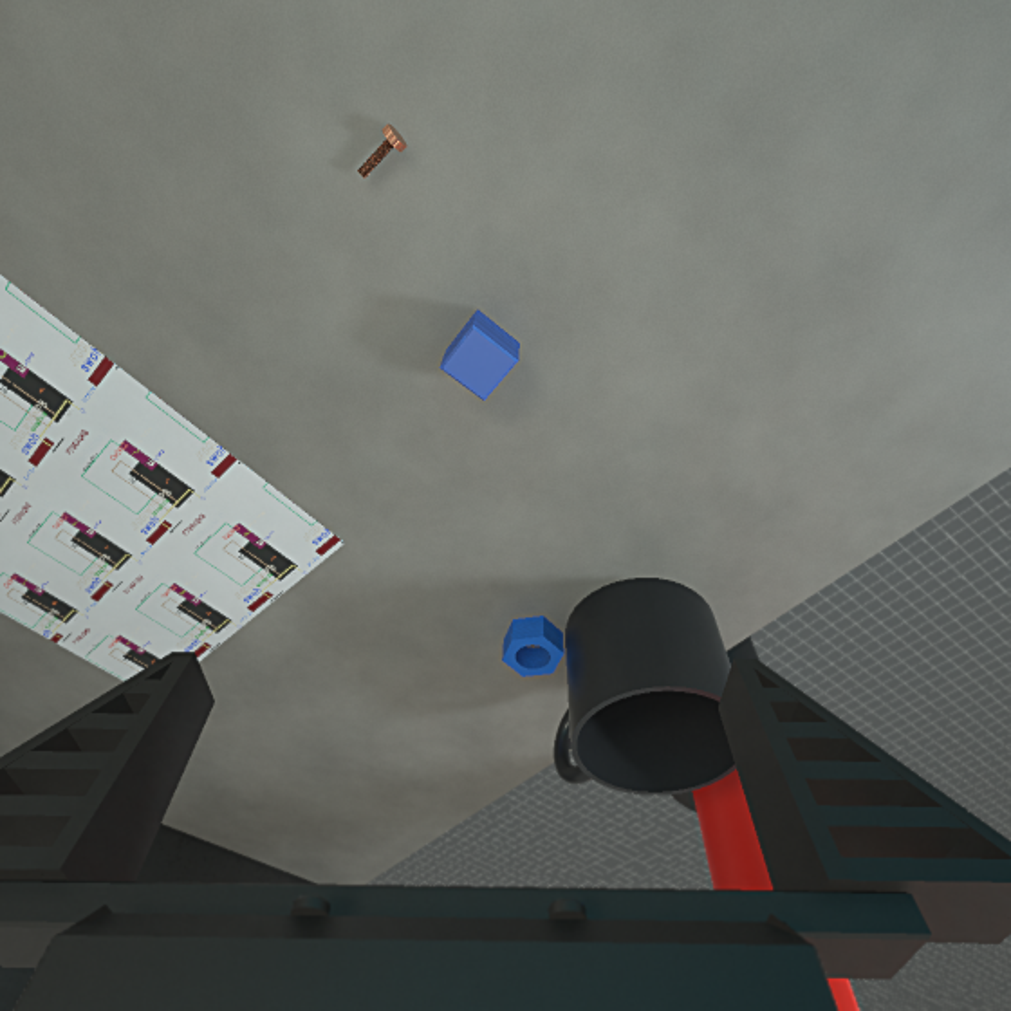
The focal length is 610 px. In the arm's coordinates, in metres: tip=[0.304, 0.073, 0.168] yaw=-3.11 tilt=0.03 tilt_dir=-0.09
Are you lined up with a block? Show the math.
Block: pixel (481, 356)
Spot straight below the gripper: (504, 364)
Error right in the image ≈ -0.009 m
Error up in the image ≈ 0.012 m
Image right, in the arm's axes = (cos(yaw), sin(yaw)) = (cos(-3.11), sin(-3.11)) = (-1.000, -0.032)
Image up, in the arm's axes = (-sin(yaw), cos(yaw)) = (0.032, -1.000)
Move = error right × image right + error up × image up = -0.009 × (-1.000, -0.032) + 0.012 × (0.032, -1.000) = (0.009, -0.012) m
Goal = tip + move = (0.304, 0.073) + (0.009, -0.012) = (0.313, 0.061) m
Distance to move = √(0.009² + (-0.012)²) = 0.015 m
Lined up (within 0.02 m)? 0.015 < 0.02, so yes
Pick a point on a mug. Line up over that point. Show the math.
Mug: pixel (634, 658)
Spot straight below the gripper: (504, 364)
Error right in the image ≈ 0.068 m
Error up in the image ≈ -0.125 m
Image right, in the arm's axes = (cos(yaw), sin(yaw)) = (cos(-3.11), sin(-3.11)) = (-1.000, -0.032)
Image up, in the arm's axes = (-sin(yaw), cos(yaw)) = (0.032, -1.000)
Move = error right × image right + error up × image up = 0.068 × (-1.000, -0.032) + (-0.125) × (0.032, -1.000) = (-0.072, 0.123) m
Goal = tip + move = (0.304, 0.073) + (-0.072, 0.123) = (0.232, 0.196) m
Distance to move = √((-0.072)² + 0.123²) = 0.143 m
Lined up already (within 0.02 m)? 0.143 ≥ 0.02, so no
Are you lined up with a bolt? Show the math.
Bolt: pixel (383, 150)
Spot straight below the gripper: (504, 364)
Error right in the image ≈ -0.044 m
Error up in the image ≈ 0.084 m
Image right, in the arm's axes = (cos(yaw), sin(yaw)) = (cos(-3.11), sin(-3.11)) = (-1.000, -0.032)
Image up, in the arm's axes = (-sin(yaw), cos(yaw)) = (0.032, -1.000)
Move = error right × image right + error up × image up = -0.044 × (-1.000, -0.032) + 0.084 × (0.032, -1.000) = (0.047, -0.083) m
Goal = tip + move = (0.304, 0.073) + (0.047, -0.083) = (0.351, -0.010) m
Distance to move = √(0.047² + (-0.083)²) = 0.095 m
Lined up (within 0.02 m)? 0.095 ≥ 0.02, so no
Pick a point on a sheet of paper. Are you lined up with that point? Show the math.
Sheet of paper: pixel (127, 510)
Spot straight below the gripper: (504, 364)
Error right in the image ≈ -0.205 m
Error up in the image ≈ -0.088 m
Image right, in the arm's axes = (cos(yaw), sin(yaw)) = (cos(-3.11), sin(-3.11)) = (-1.000, -0.032)
Image up, in the arm's axes = (-sin(yaw), cos(yaw)) = (0.032, -1.000)
Move = error right × image right + error up × image up = -0.205 × (-1.000, -0.032) + (-0.088) × (0.032, -1.000) = (0.202, 0.095) m
Goal = tip + move = (0.304, 0.073) + (0.202, 0.095) = (0.506, 0.168) m
Distance to move = √(0.202² + 0.095²) = 0.223 m
Lined up (within 0.02 m)? 0.223 ≥ 0.02, so no
